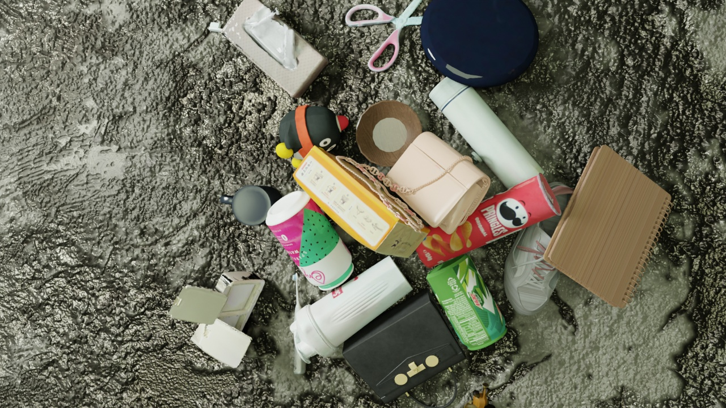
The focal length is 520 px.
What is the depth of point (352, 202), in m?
0.807
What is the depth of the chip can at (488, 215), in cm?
85.0
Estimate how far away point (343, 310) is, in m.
0.861
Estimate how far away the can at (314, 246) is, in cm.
89.1
